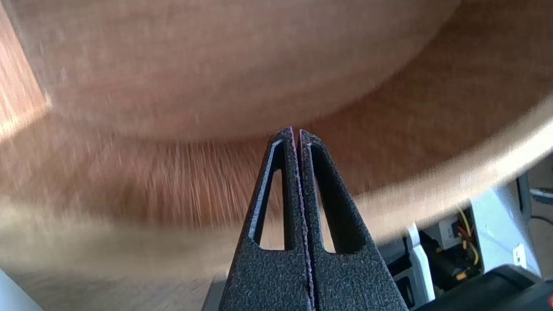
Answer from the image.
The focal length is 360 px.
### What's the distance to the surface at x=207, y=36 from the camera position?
Estimated at 20.1 cm.

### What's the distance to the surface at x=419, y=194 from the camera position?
Estimated at 13.4 cm.

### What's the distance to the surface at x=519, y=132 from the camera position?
Estimated at 14.0 cm.

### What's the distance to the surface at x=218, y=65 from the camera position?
Estimated at 20.7 cm.

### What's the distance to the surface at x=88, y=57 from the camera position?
Estimated at 18.3 cm.

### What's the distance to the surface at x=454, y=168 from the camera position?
Estimated at 13.7 cm.

